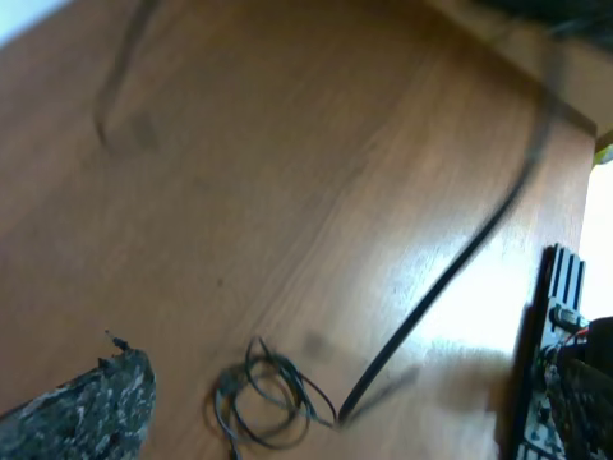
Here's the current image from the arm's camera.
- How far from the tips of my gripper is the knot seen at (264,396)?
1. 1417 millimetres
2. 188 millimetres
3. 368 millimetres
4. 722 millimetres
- 3.
